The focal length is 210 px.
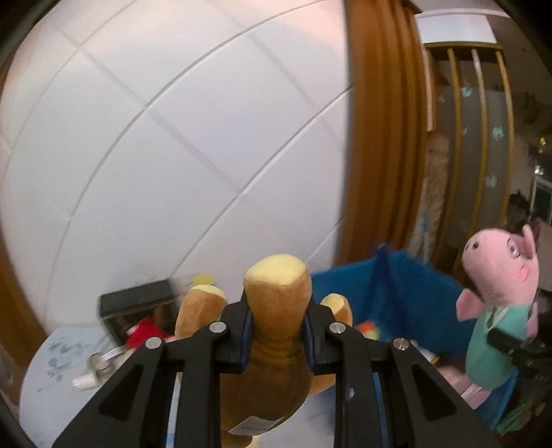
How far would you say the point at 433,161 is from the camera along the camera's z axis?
934 millimetres

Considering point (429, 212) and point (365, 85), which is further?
point (429, 212)

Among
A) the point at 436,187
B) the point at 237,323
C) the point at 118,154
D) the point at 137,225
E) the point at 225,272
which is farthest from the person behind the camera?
the point at 436,187

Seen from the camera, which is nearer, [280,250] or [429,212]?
[280,250]

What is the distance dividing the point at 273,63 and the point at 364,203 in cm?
63.6

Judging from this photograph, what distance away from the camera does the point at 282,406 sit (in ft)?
0.30

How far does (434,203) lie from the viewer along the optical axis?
100.8 cm

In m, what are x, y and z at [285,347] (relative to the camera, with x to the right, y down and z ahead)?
(0.005, 0.057, 0.094)

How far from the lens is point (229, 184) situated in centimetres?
66.2

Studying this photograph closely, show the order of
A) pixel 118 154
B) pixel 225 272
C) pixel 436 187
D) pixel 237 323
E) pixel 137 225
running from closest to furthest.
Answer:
pixel 237 323
pixel 118 154
pixel 137 225
pixel 225 272
pixel 436 187

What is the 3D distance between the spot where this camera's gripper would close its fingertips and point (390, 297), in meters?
0.54

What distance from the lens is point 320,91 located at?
0.66 metres

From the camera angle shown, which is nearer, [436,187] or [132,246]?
[132,246]

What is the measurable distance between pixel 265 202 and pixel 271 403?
2.237ft

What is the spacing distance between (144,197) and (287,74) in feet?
2.07

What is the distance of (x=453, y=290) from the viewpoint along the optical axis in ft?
1.40

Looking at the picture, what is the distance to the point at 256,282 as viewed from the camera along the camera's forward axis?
94 millimetres

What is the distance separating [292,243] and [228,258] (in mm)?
260

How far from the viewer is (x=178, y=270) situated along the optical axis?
683mm

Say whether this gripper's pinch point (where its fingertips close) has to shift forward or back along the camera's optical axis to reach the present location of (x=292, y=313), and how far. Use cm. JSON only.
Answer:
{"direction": "back", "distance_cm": 4.0}

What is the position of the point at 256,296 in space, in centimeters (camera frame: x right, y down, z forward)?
(-0.9, 2.9, 9.3)

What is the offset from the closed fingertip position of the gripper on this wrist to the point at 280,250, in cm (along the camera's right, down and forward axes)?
(2.0, 3.4, 70.8)

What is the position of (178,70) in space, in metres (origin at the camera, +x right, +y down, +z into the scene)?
(-0.292, -0.494, 0.450)

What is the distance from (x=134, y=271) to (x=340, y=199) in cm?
86.2

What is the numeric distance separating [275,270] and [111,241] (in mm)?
697

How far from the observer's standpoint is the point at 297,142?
707 millimetres

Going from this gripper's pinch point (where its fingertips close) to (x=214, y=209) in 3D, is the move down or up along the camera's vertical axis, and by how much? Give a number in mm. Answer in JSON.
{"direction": "up", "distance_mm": 113}
